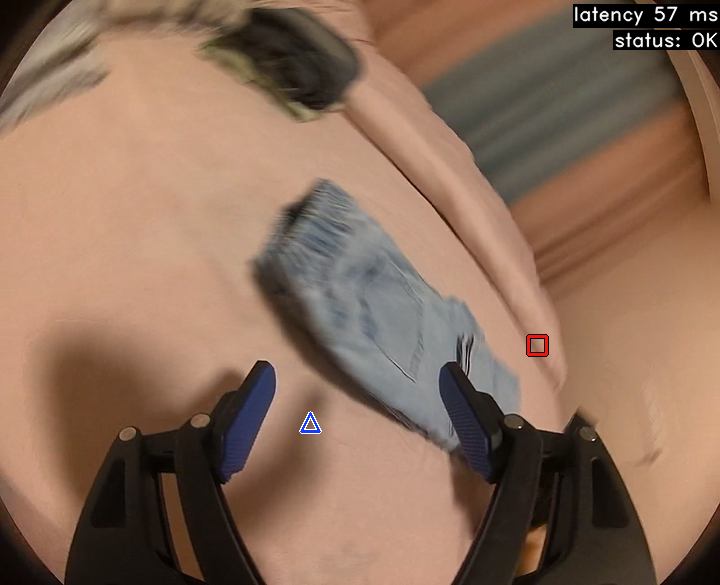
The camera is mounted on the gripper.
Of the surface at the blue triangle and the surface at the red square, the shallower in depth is the surface at the blue triangle.
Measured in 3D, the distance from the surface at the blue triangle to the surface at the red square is thirty-four inches.
